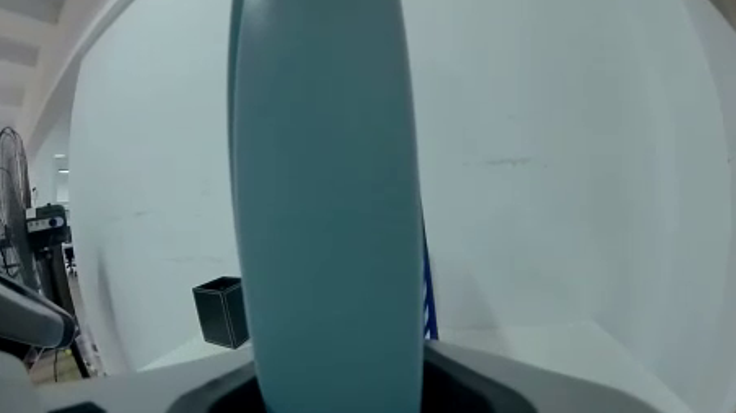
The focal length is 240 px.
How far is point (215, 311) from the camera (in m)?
0.400
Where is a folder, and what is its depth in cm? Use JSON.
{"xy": [326, 230], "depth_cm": 5.9}
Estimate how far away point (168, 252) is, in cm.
61.9
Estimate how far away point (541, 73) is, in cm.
34.8
